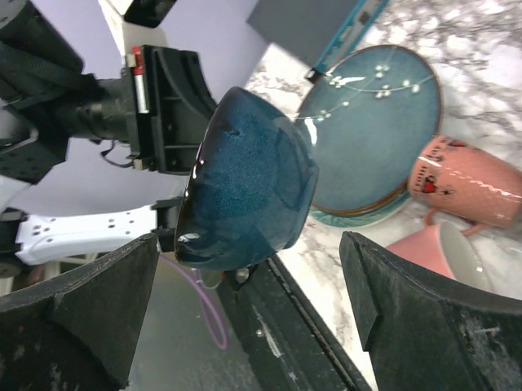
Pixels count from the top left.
Prompt: would moving the gripper left put more distance between it and the lettered salmon mug seen at [465, 182]? Write 1 for yes and 0 for no.
Response: 1

Prompt: right or left: gripper position relative to the pink mug seen at [439, 248] in the photo?
Response: left

Prompt: Would the fingertips overshoot the level of the pink mug seen at [439, 248] were the gripper moved 0.042 m forward along its axis? Write 1 for yes and 0 for no.
Response: 0

Prompt: With the lettered salmon mug seen at [465, 182] as the fixed target, is the pink mug seen at [439, 248] moved down or up in the image?
Response: up

